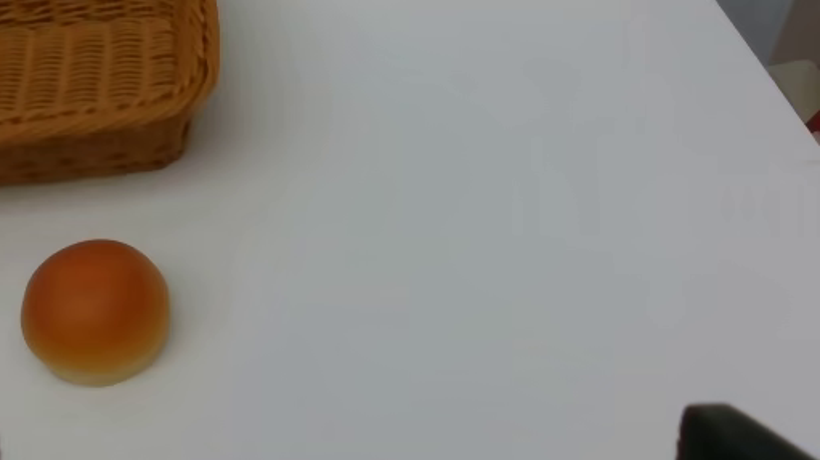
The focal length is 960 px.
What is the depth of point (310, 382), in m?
0.439
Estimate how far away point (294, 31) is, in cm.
61.9
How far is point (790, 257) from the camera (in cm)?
46.4
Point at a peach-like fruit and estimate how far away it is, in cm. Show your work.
Location: (95, 310)
Opposite edges: (21, 312), (170, 312)
Apparent span = 170 - 21 = 149 px
Real span: about 6.6 cm
Depth = focal length * real span / apparent span = 960 * 6.6 / 149 = 42.5 cm
